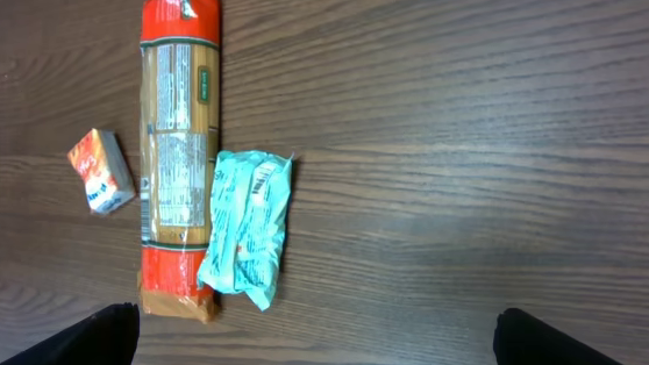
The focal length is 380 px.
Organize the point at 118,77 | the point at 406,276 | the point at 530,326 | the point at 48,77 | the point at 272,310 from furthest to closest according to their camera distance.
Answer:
1. the point at 48,77
2. the point at 118,77
3. the point at 272,310
4. the point at 406,276
5. the point at 530,326

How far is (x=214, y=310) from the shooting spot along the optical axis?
34.5 cm

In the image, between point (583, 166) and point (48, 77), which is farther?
point (48, 77)

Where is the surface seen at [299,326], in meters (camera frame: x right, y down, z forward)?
(-0.021, 0.121, 0.315)

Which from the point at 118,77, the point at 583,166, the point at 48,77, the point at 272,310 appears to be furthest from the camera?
the point at 48,77

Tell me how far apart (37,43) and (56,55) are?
0.135 feet

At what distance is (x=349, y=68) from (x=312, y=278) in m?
0.175

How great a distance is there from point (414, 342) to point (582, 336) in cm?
10.7

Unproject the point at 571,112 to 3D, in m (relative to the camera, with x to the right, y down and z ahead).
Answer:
(0.162, -0.046, 0.250)

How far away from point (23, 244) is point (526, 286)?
1.799 ft

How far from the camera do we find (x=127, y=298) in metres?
0.388

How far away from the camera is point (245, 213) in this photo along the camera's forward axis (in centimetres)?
30.9

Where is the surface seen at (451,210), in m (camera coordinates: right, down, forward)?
(0.092, 0.021, 0.274)

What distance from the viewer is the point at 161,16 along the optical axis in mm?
329

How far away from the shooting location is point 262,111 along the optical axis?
1.102 feet

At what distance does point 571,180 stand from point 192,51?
309 mm

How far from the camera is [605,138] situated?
0.242m

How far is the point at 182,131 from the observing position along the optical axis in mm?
322

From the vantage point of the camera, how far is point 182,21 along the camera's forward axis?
326mm

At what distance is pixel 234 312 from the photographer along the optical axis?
1.113 feet

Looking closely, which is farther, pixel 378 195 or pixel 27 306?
pixel 27 306

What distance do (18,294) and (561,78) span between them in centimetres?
61.4
